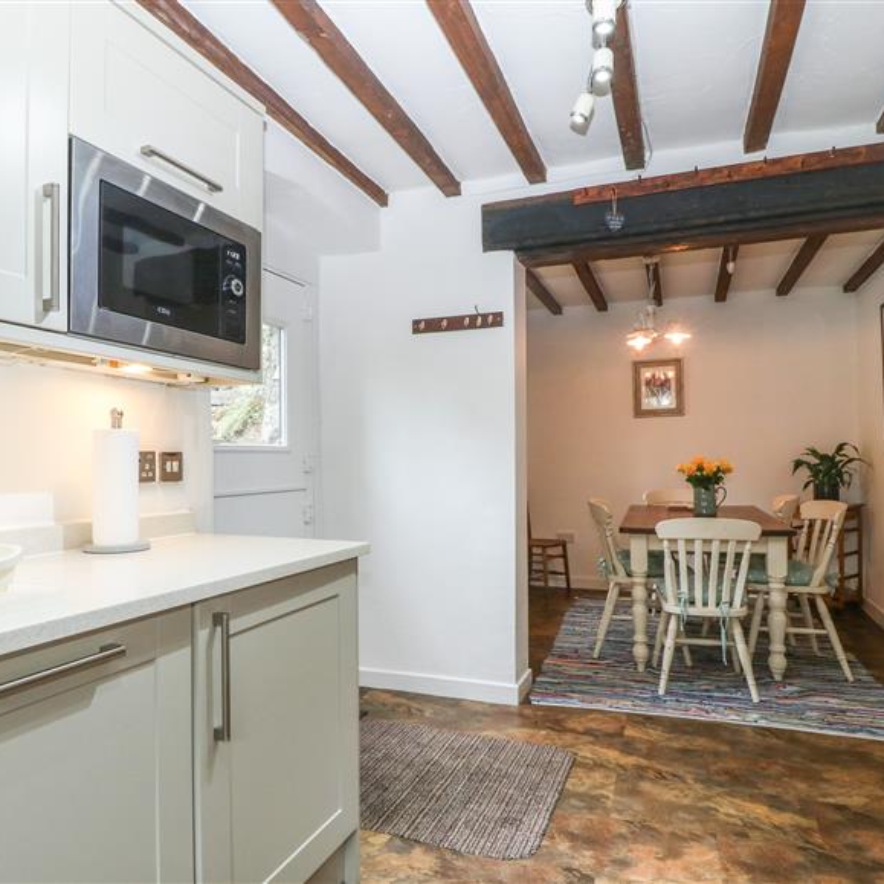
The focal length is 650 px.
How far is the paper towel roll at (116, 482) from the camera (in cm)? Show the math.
Endpoints: (116, 428), (116, 550)
Physical size ≈ 31.5 cm
Apparent size = 550 - 428 = 122 px
Depth = focal length × physical size / apparent size = 650 × 31.5 / 122 = 167.8 cm
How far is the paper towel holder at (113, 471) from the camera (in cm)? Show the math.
Endpoints: (116, 407), (116, 554)
Physical size ≈ 38.0 cm
Apparent size = 554 - 407 = 147 px
Depth = focal length × physical size / apparent size = 650 × 38.0 / 147 = 168.0 cm
